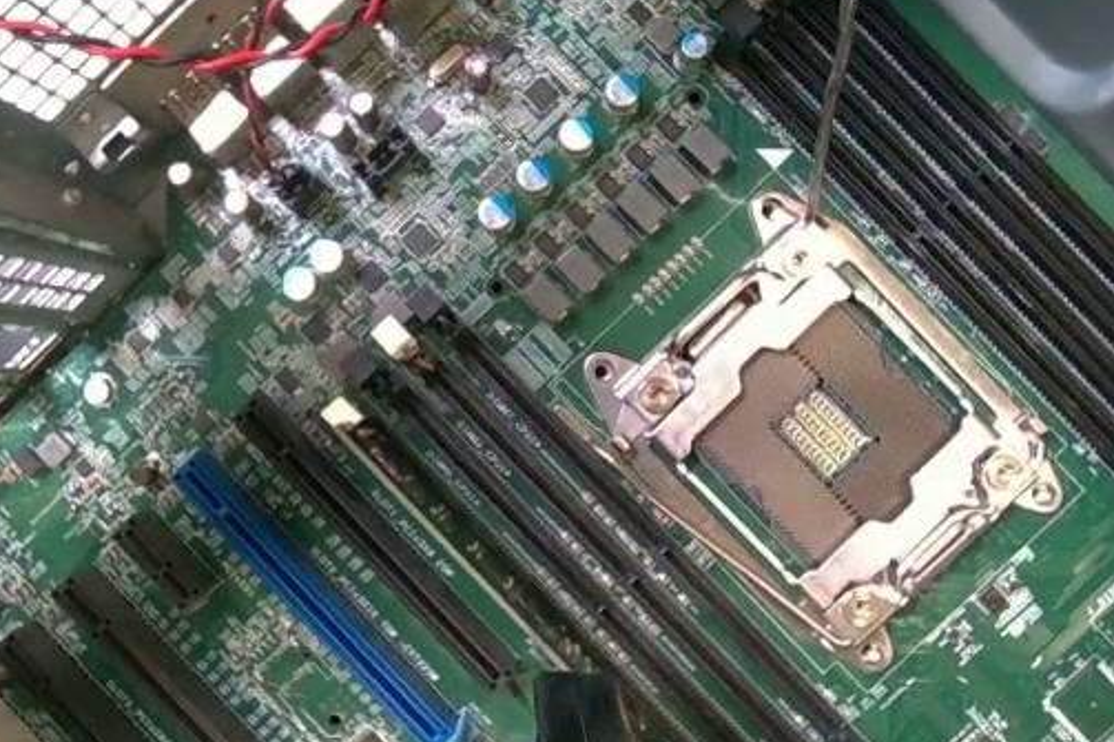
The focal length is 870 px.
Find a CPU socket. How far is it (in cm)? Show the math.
Location: (838, 439)
Edge pixels: (699, 310), (946, 564)
Size in pixels = √((946 − 699)² + (564 − 310)²) = 354 px
Real size ≈ 8.4 cm
Distance from the camera = focal length × real size / size in pixels = 870 × 8.4 / 354 = 20.6 cm
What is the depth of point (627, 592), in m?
0.207
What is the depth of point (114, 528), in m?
0.217
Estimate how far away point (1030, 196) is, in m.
0.206
